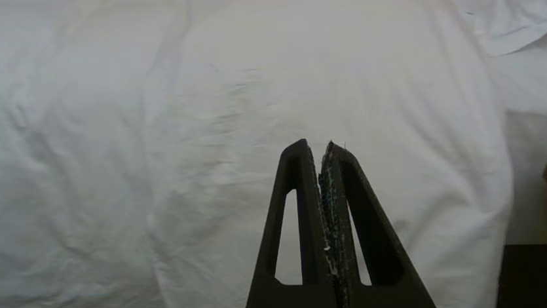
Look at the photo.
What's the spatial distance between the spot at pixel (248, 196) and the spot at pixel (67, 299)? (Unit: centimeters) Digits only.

32.4

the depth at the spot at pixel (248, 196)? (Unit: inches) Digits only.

17.4

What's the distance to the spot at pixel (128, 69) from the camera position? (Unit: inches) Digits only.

20.5

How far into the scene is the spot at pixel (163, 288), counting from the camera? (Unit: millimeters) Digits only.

504

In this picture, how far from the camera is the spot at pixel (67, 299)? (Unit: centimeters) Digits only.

57.4

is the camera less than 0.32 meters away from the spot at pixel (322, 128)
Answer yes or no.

No.

